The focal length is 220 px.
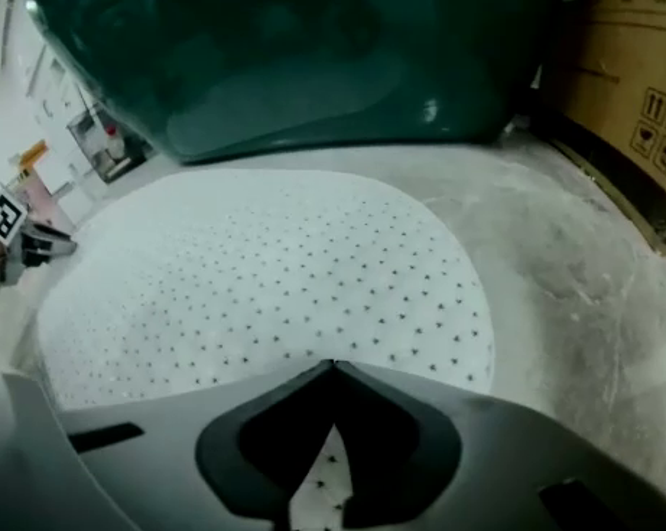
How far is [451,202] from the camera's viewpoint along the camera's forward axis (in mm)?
229

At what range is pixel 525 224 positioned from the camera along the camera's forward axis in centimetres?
19.3

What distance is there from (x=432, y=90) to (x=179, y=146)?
0.511 metres

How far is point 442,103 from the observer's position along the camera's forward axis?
276 millimetres

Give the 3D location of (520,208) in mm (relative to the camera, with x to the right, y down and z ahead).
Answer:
(226, -67, 211)

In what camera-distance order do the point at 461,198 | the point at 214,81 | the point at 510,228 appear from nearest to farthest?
the point at 510,228 → the point at 461,198 → the point at 214,81

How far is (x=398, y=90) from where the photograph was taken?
0.271 metres

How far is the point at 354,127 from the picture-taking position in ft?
1.091

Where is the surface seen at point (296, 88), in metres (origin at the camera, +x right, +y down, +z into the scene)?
(-0.057, -0.276, 0.282)

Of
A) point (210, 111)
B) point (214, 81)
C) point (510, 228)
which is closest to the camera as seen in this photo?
point (510, 228)

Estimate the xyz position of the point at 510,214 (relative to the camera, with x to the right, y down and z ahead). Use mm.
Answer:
(203, -57, 206)

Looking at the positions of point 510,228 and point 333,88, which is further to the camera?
point 333,88

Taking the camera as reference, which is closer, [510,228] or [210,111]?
[510,228]

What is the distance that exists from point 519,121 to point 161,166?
1.068 metres

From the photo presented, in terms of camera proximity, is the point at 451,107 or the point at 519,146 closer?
the point at 451,107

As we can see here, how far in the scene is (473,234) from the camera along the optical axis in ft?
0.633

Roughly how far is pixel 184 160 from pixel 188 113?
14.6 cm

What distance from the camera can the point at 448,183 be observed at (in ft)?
0.841

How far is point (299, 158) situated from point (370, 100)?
153 millimetres

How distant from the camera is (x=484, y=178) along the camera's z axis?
0.852 ft

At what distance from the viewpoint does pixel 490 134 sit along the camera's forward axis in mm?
320

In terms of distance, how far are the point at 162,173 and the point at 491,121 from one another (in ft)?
2.438

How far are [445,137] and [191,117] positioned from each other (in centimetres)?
47.7
